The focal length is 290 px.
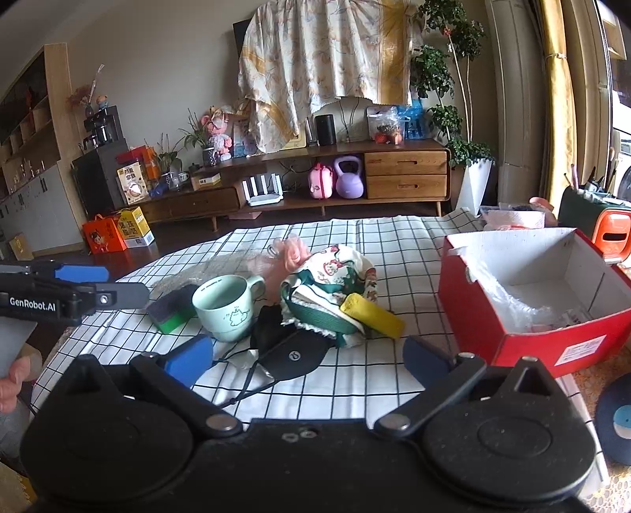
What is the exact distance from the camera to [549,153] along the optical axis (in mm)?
1146

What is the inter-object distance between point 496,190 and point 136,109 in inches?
116.12

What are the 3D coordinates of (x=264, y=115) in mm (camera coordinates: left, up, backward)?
(306, 1024, -1758)

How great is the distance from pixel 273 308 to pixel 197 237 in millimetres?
1854

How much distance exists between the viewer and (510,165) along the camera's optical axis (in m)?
1.437

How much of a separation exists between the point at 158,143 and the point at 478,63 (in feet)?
8.206

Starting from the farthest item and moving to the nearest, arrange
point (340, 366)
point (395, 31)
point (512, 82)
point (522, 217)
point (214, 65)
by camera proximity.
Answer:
point (214, 65), point (395, 31), point (512, 82), point (522, 217), point (340, 366)

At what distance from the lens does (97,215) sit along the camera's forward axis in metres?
2.084

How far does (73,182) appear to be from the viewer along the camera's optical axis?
83.41 inches

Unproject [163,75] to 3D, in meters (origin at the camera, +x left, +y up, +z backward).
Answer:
(1.182, 1.561, -1.774)

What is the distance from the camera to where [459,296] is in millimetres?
353

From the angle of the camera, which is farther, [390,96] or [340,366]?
[390,96]

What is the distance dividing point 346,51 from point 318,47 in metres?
0.183

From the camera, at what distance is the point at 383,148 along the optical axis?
1607 millimetres

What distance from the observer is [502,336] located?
0.229m

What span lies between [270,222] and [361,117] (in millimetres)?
998

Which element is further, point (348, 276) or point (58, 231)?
point (58, 231)

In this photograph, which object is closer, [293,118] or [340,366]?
[340,366]

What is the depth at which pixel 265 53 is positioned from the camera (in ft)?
5.104

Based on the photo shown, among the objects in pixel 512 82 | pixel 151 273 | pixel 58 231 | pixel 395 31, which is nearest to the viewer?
pixel 151 273

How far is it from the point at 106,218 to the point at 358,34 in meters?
2.363

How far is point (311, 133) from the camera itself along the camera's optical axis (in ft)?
6.181

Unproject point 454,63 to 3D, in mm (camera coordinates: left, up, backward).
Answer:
(-886, 1253, -1310)
